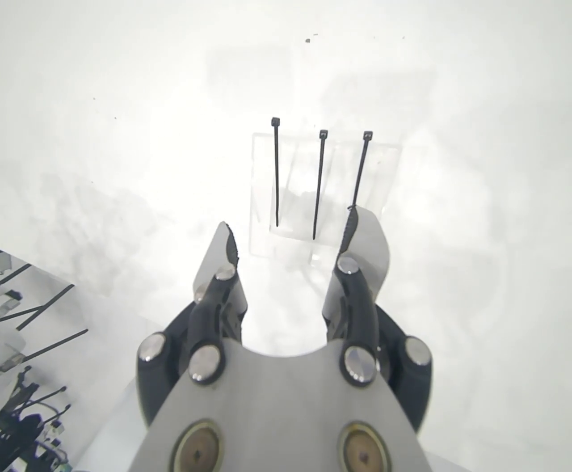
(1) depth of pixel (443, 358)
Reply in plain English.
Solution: Along the camera's viewing axis, pixel (443, 358) is 198 millimetres out.
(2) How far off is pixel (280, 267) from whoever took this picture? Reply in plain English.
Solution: The distance from the camera to pixel (280, 267) is 208 millimetres.
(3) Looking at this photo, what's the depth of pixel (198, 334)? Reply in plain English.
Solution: Along the camera's viewing axis, pixel (198, 334) is 65 millimetres out.
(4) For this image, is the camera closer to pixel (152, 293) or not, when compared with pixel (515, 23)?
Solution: no
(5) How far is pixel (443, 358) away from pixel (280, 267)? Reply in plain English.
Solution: In the real scene, pixel (443, 358) and pixel (280, 267) are separated by 184 millimetres, point to point.
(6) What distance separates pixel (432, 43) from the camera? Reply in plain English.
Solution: The distance from the camera to pixel (432, 43) is 124 millimetres.
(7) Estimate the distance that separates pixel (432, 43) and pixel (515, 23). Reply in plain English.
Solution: The direct distance between pixel (432, 43) and pixel (515, 23) works out to 42 millimetres.
